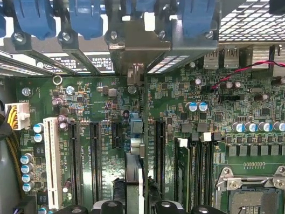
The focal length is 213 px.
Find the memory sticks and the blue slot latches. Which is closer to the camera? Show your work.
Memory sticks: at (184, 173), depth ≈ 20.5 cm
Blue slot latches: at (80, 13), depth ≈ 7.6 cm
Comparison: 7.6 < 20.5
Closer: blue slot latches
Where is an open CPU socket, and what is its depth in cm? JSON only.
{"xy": [256, 197], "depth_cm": 21.1}
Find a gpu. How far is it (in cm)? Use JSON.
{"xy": [132, 205], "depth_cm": 12.7}
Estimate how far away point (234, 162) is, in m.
0.208
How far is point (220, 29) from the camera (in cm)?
13.1
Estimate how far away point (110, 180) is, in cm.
20.9
